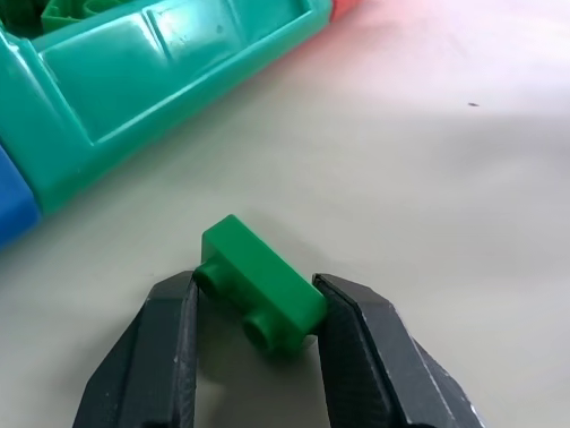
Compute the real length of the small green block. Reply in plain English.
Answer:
3.0 centimeters, roughly.
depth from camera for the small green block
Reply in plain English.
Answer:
Estimated at 8.7 centimeters.
